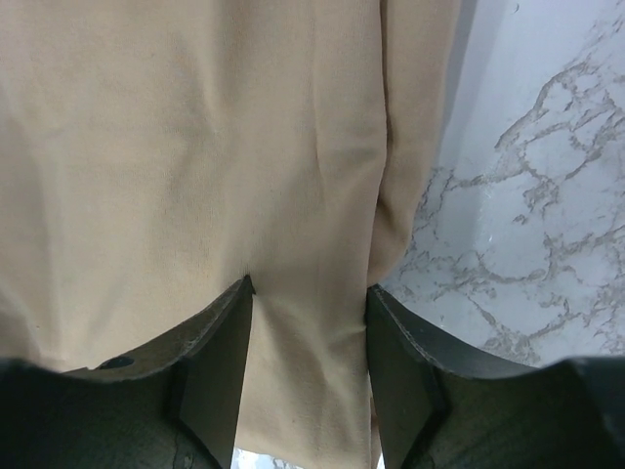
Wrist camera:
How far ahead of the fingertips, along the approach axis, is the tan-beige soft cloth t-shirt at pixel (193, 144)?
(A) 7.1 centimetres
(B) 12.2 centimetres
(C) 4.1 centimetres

(C)

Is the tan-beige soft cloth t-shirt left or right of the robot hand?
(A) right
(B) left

(B)

